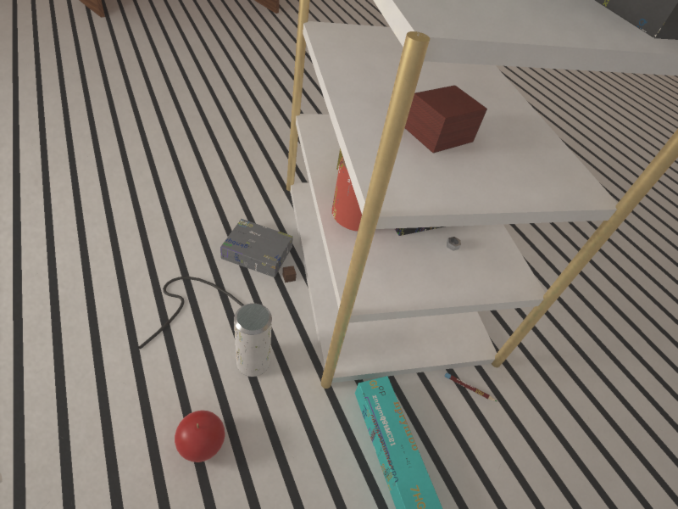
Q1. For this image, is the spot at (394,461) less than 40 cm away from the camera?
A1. no

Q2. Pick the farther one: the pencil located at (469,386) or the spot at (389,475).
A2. the pencil located at (469,386)

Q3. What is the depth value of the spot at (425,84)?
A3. 66.0 cm

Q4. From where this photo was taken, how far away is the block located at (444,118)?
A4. 50.3 cm

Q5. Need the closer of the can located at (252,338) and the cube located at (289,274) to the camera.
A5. the can

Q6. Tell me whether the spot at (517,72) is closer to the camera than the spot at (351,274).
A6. no

